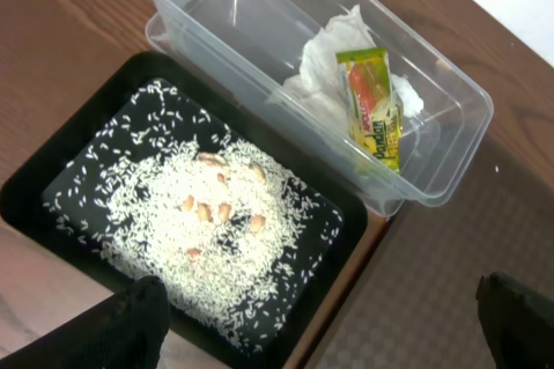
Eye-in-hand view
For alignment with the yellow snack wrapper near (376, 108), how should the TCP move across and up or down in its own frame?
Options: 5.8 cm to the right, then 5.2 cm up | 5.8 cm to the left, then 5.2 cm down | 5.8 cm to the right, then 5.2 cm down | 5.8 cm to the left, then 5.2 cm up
5.8 cm to the right, then 5.2 cm down
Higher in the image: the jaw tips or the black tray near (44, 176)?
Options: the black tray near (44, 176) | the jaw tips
the black tray near (44, 176)
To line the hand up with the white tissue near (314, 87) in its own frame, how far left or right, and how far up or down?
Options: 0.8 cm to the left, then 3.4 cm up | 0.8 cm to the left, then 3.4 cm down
0.8 cm to the left, then 3.4 cm down
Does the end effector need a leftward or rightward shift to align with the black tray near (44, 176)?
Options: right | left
left
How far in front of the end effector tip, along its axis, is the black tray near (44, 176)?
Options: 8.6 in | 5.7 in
8.6 in
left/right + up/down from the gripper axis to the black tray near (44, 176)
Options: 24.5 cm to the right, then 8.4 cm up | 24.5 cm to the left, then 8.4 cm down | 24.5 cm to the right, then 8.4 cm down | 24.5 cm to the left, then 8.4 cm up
24.5 cm to the left, then 8.4 cm down
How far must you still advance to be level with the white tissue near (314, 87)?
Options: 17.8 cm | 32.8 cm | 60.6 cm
32.8 cm
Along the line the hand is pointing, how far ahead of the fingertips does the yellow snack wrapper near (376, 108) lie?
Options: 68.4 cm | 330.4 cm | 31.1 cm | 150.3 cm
31.1 cm
